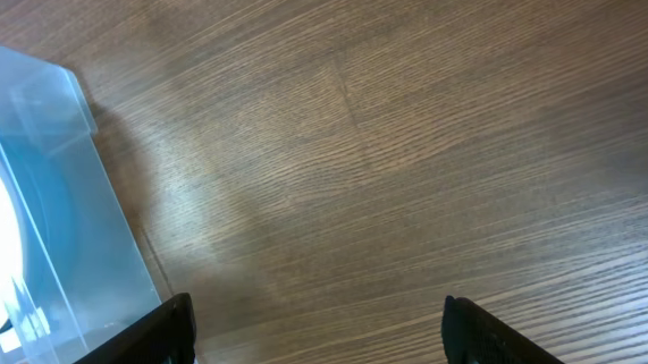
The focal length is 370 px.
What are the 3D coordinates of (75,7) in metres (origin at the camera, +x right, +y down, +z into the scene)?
(-0.232, -0.164, 0.341)

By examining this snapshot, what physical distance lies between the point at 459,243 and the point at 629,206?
12.1cm

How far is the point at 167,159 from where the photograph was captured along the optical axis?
0.336 m

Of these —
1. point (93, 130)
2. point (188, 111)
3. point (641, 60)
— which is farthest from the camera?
point (93, 130)

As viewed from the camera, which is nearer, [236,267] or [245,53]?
[245,53]

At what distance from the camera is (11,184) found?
0.249m

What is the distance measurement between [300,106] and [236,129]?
60 mm

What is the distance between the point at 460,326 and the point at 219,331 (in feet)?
1.003

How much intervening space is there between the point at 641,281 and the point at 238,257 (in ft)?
1.028

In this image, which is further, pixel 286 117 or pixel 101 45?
pixel 101 45

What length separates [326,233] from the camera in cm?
31.0

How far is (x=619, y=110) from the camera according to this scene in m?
0.255

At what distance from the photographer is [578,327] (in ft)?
0.902

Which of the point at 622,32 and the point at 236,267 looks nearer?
the point at 622,32

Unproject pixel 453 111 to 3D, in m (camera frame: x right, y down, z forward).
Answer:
(0.099, -0.054, 0.279)

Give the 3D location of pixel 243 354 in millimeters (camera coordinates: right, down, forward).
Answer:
(-74, 158, 339)

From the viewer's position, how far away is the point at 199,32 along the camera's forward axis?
317 mm

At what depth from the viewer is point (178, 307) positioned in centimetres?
8.5

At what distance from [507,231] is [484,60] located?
13.1 centimetres

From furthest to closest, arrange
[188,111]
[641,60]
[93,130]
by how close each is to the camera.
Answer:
[93,130] > [188,111] > [641,60]

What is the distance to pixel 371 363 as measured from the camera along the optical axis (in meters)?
0.313

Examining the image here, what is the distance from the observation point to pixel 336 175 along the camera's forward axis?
30.4 centimetres

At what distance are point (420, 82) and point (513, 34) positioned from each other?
0.241ft
